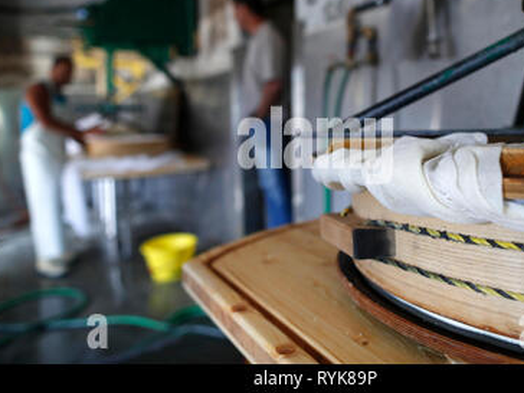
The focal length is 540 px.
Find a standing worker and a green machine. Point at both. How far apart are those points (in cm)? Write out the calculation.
Standing worker: pixel (265, 95), depth ≈ 328.5 cm
Green machine: pixel (143, 28), depth ≈ 464.6 cm
Gap in the image plane ≈ 139.7 cm
Depth gap = 464.6 - 328.5 = 136.1 cm
Straight-line distance = √(gap in the image plane² + depth gap²) = √(139.7² + 136.1²) = 195.0 cm
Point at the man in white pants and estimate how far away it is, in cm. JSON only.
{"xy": [46, 166], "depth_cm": 371.5}
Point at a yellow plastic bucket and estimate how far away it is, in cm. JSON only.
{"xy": [167, 255], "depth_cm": 351.8}
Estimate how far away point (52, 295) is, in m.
3.460
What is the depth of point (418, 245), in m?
1.269
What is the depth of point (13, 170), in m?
6.364
